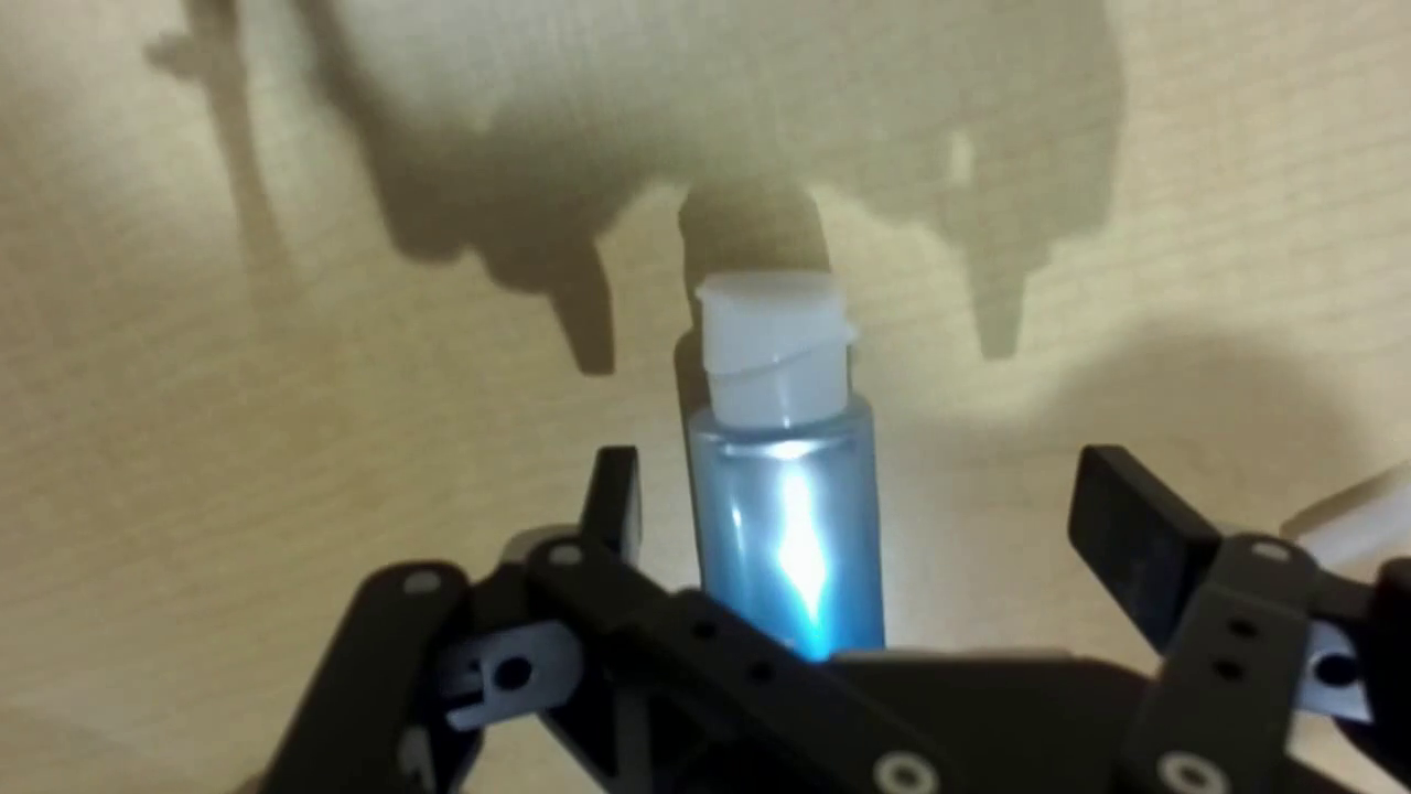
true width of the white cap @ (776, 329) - 3 cm.
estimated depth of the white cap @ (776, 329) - 16 cm.
